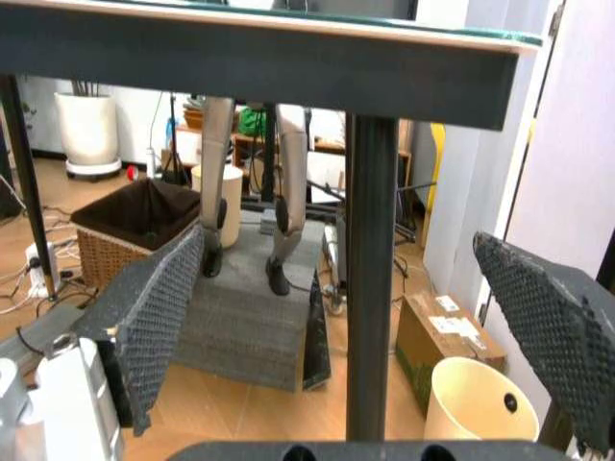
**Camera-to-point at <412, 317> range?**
I'd estimate 1060 mm.

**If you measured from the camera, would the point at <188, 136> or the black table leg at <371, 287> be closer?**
Going with the black table leg at <371, 287>.

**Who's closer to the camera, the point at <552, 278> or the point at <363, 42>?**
It's the point at <552, 278>.

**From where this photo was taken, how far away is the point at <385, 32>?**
212 mm from the camera.

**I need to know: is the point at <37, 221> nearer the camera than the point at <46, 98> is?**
yes

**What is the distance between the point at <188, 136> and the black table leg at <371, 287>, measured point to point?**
About 2195 mm.

